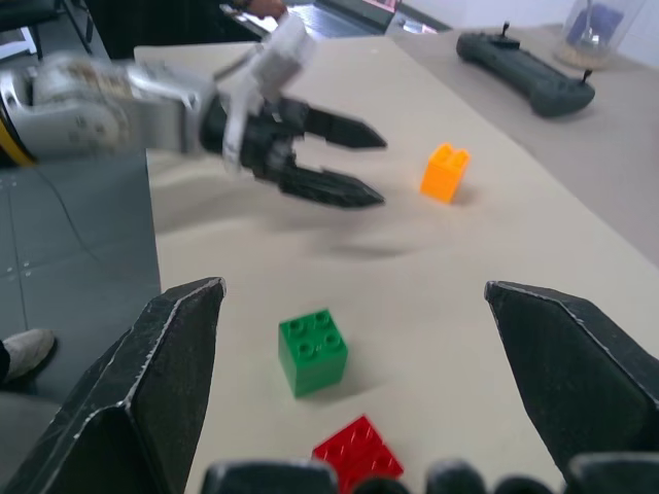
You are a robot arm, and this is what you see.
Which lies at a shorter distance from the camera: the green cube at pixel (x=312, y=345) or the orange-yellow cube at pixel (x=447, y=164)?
green cube
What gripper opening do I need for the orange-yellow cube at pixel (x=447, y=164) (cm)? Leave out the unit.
3.0
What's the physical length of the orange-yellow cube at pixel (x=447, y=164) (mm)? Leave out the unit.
45
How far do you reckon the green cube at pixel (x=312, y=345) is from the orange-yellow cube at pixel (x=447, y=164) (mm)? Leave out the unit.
220
